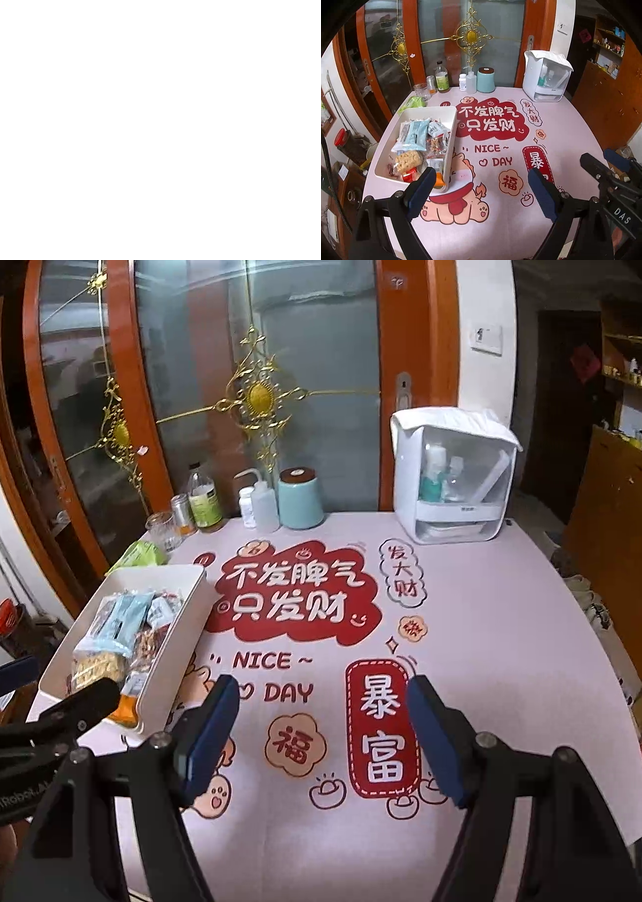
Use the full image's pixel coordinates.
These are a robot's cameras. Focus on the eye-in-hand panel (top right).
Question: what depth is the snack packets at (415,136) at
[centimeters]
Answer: 37.2

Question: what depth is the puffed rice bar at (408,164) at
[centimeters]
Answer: 31.8

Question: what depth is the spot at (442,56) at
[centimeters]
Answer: 60.9

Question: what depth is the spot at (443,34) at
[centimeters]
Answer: 49.5

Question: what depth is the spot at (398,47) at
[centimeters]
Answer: 50.9

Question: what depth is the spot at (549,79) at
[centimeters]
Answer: 55.8

